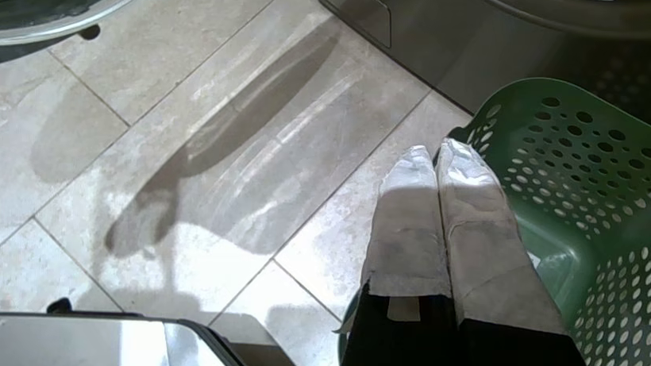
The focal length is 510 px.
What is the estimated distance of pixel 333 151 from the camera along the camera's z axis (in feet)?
2.746

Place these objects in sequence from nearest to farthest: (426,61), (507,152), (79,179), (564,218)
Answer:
(507,152) → (564,218) → (426,61) → (79,179)

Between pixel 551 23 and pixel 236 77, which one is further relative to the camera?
pixel 236 77

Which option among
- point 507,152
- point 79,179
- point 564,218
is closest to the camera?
point 507,152

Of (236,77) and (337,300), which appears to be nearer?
(337,300)

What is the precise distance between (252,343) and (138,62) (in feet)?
1.720

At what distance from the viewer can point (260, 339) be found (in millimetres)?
760

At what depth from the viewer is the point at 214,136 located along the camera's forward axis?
87.1 centimetres

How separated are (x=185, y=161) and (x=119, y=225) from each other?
0.140 meters

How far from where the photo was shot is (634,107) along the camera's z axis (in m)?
0.531

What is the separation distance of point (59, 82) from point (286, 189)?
17.70 inches

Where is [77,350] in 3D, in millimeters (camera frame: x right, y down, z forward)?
(-240, 164, 532)

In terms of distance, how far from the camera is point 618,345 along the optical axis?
51.6cm

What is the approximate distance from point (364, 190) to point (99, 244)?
0.417 meters

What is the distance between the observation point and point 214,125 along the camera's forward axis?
2.877 feet

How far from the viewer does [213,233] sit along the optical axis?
81.8 centimetres

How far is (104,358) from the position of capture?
0.527 meters

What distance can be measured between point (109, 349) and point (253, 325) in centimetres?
26.5

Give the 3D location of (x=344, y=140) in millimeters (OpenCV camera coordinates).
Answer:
(34, -71, 841)

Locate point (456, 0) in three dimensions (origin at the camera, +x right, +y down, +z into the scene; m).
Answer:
(0.160, -0.223, 0.602)

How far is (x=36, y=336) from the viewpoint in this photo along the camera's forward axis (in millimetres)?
540

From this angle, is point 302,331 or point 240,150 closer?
point 302,331

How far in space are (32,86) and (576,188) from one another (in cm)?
90.0
